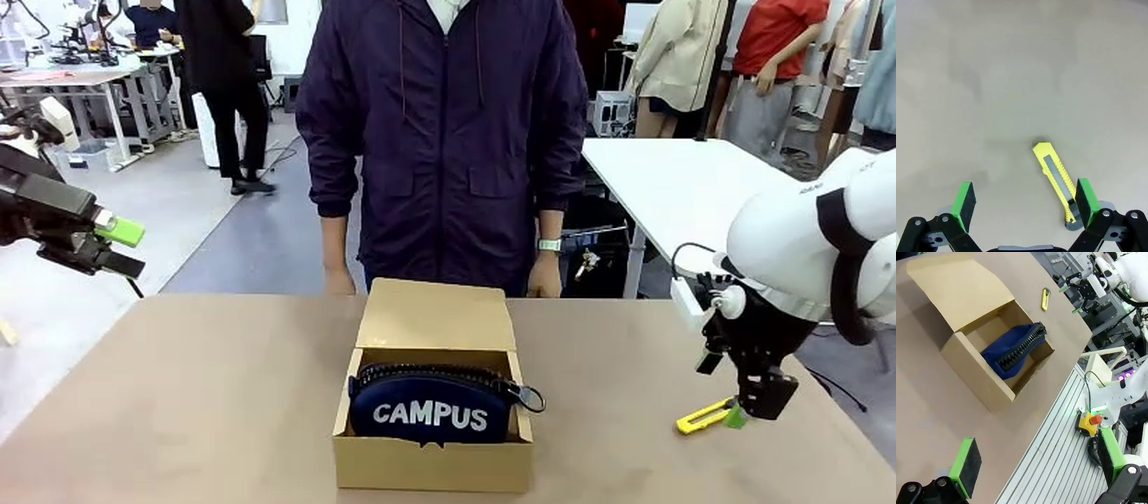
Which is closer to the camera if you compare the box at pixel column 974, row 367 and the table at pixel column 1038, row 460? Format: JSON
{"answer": "box"}
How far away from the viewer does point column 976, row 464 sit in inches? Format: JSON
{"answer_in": 5.2}
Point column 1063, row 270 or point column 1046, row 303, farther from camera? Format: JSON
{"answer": "point column 1063, row 270"}
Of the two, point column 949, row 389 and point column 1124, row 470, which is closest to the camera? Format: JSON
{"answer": "point column 1124, row 470"}
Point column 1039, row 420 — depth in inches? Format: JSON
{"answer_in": 23.2}
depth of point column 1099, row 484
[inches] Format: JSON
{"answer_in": 33.4}
